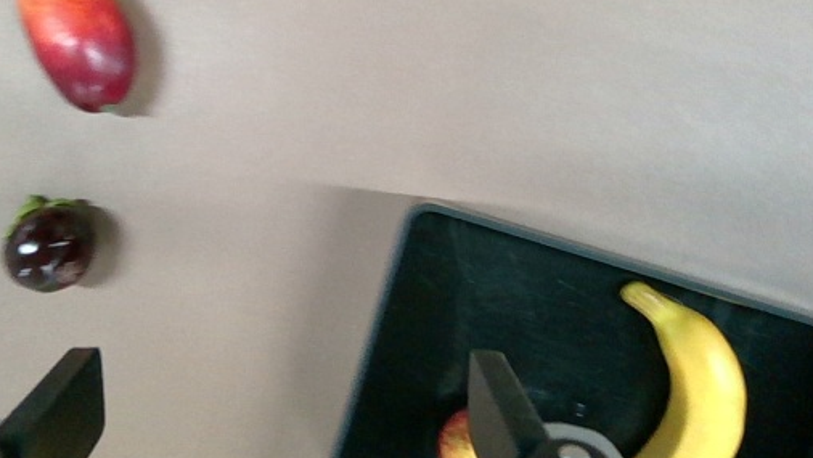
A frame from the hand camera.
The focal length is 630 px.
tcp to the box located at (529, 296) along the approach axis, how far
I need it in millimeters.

257

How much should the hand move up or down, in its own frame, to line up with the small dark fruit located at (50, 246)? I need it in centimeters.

2.6 down

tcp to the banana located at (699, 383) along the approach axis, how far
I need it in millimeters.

211

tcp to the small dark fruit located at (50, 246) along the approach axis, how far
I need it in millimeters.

250

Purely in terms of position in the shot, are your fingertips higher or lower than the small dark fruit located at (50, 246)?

Lower.

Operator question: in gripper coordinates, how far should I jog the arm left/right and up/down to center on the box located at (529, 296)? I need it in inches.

5.9 right; 2.4 down

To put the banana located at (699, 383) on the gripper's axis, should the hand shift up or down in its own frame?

down

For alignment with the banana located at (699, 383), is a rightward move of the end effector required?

Yes.

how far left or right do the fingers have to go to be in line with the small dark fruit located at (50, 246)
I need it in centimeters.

17.4 left

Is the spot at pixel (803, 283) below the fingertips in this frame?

No.

